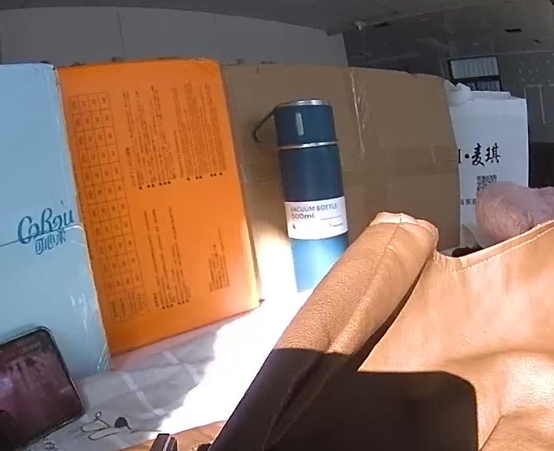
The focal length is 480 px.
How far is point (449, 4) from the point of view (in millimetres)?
4890

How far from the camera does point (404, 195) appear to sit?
2.197ft

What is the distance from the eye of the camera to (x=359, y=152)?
0.619 m

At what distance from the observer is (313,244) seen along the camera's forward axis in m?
0.497

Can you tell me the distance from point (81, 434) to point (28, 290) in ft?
0.370

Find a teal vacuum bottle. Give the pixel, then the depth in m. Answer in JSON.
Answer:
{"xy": [309, 192], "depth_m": 0.489}

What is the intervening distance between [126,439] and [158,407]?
1.90 inches

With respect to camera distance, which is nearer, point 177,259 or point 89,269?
point 89,269

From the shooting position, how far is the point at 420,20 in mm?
5456

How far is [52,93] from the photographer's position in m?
0.339

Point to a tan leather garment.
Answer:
[536, 367]

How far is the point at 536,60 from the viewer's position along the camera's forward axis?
517.0cm

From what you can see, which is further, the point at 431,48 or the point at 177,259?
the point at 431,48

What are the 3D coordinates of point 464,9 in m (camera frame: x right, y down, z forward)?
(2.205, -2.592, 4.974)

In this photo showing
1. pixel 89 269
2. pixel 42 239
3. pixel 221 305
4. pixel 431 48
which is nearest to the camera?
pixel 42 239

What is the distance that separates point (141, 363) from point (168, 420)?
0.308 ft

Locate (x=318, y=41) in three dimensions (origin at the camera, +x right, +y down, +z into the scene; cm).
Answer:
(56.5, -232.9, 581.1)

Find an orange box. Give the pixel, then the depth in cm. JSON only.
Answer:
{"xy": [160, 192], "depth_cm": 45.6}

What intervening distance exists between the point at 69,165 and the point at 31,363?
0.504ft

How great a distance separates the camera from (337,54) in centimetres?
599.9
